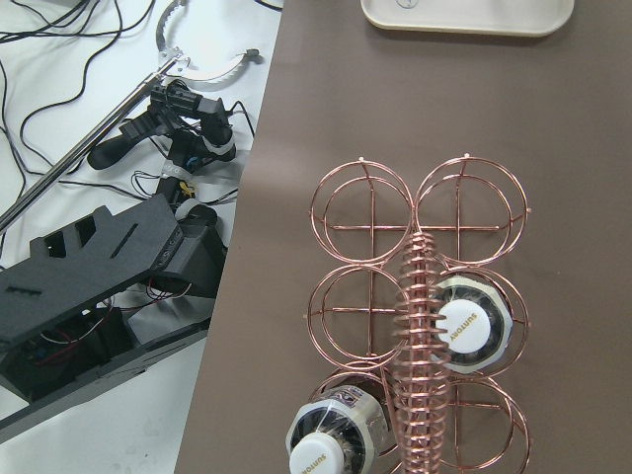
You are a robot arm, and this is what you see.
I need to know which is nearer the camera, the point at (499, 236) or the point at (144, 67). point at (499, 236)
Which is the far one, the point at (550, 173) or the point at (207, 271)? point at (207, 271)
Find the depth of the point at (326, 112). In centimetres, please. 51.8
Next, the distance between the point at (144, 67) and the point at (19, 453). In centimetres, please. 59.4
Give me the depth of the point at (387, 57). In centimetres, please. 51.2
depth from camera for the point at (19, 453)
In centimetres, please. 65.5
